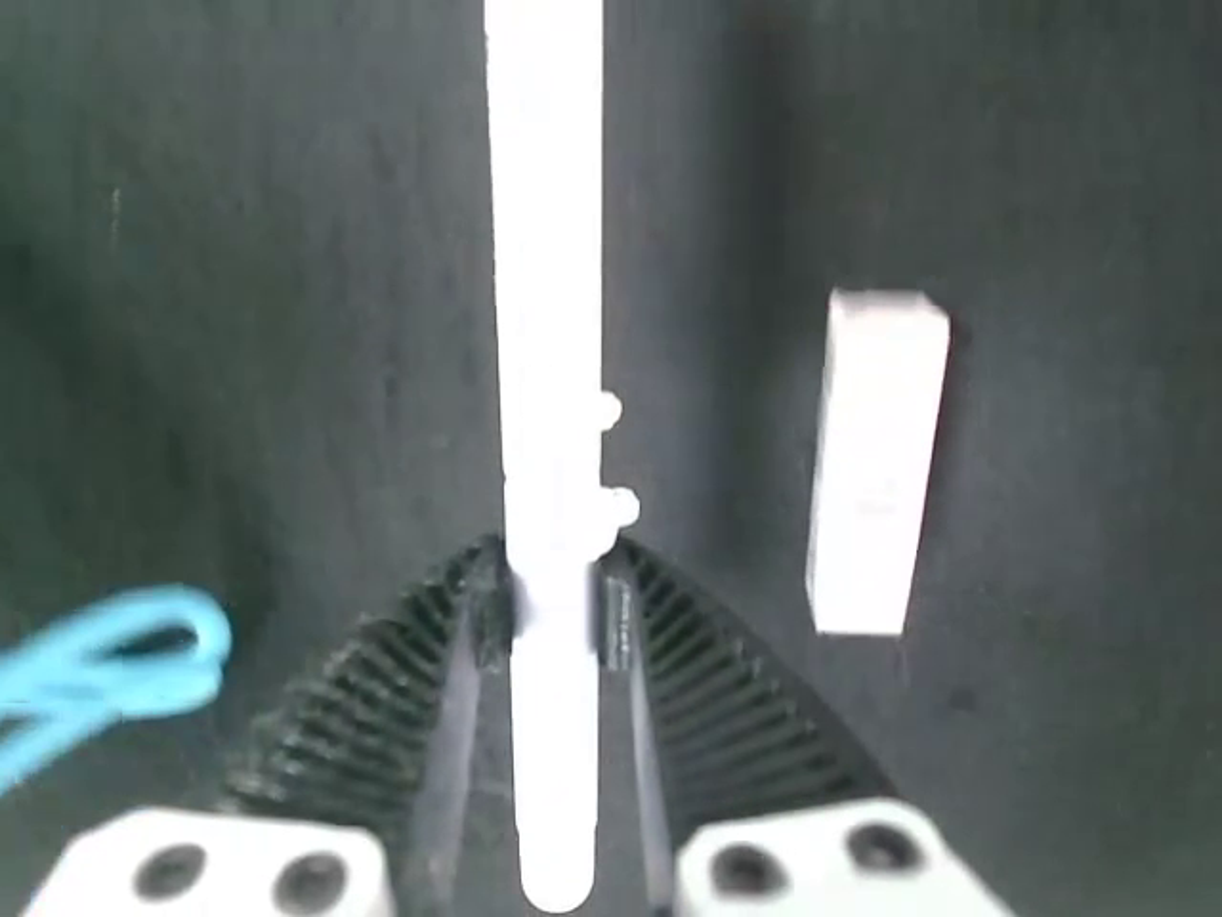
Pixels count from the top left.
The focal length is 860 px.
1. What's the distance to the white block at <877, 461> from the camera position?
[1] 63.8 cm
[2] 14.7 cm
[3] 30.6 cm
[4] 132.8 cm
2
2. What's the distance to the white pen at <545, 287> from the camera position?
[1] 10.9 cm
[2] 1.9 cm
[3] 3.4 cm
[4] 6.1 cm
1
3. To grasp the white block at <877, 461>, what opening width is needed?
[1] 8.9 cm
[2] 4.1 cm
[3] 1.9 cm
3
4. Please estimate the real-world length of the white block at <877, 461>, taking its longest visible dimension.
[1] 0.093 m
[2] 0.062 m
2
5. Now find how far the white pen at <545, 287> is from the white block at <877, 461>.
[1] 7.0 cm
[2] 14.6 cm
1
